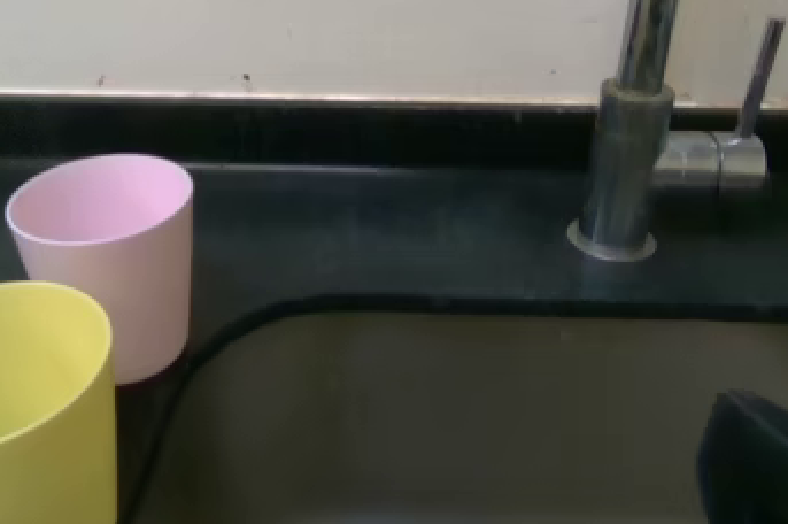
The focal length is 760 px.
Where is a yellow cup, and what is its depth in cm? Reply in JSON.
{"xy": [26, 329], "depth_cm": 26.2}
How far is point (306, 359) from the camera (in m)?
0.376
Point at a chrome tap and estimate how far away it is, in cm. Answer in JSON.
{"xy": [644, 157], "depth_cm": 39.6}
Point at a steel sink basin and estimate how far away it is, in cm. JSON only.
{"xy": [382, 433], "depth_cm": 33.1}
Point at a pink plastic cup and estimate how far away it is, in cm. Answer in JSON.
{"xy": [97, 214], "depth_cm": 34.2}
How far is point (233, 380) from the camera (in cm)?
35.6
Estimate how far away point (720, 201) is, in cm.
47.3
